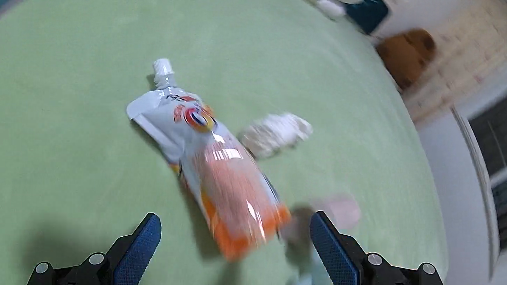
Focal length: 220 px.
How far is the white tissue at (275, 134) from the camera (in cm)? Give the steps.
Actual span ≈ 3.5 cm
Edges: (267, 116), (282, 147)
Span in pixels = √((282 - 267)² + (147 - 116)²) = 34 px
Depth = focal length × actual span / span in pixels = 220 × 3.5 / 34 = 22.6 cm
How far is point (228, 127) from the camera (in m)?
0.209
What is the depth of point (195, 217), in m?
0.154
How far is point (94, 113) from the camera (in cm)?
14.1
